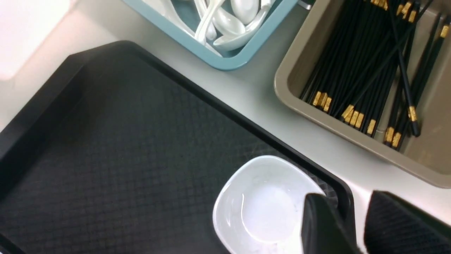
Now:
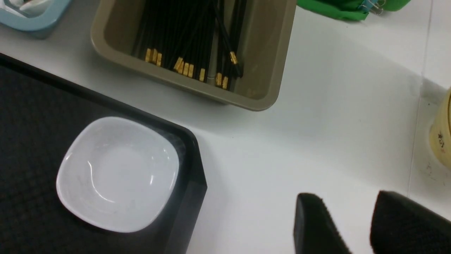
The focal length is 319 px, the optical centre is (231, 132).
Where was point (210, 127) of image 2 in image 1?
[368, 186]
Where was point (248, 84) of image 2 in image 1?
[427, 148]
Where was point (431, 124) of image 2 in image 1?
out of view
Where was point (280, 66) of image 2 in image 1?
out of view
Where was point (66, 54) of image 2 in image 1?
[241, 86]
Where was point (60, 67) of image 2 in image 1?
[234, 97]
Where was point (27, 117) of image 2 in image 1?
[199, 139]
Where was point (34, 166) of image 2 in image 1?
[196, 185]
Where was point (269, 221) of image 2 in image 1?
out of view
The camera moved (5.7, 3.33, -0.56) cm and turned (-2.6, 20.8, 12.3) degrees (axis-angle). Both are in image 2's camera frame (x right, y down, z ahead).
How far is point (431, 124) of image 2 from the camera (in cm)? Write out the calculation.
Match in image 1: out of view, so can't triangulate
Depth by eye ≈ 58.0 cm
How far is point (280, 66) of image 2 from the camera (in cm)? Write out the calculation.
Match in image 1: out of view, so can't triangulate
Depth by eye ≈ 41.3 cm
